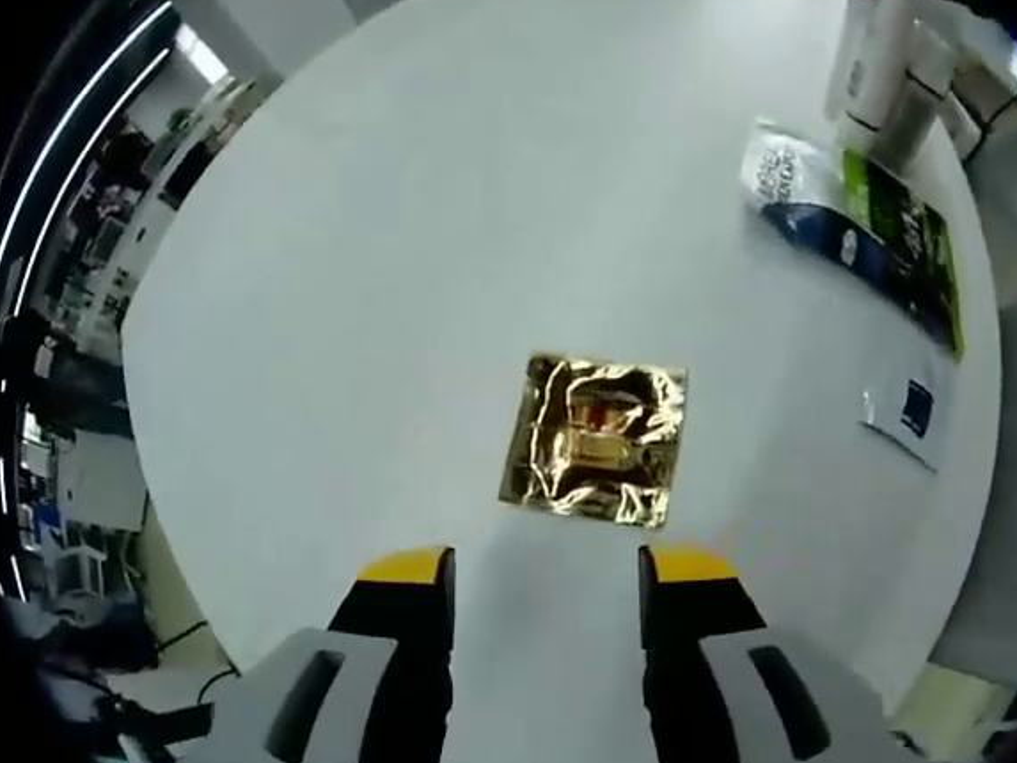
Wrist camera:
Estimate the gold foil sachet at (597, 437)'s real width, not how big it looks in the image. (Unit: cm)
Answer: about 6.3 cm
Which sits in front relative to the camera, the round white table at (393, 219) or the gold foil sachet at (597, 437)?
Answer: the gold foil sachet
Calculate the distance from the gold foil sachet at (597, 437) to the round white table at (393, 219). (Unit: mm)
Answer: about 177 mm
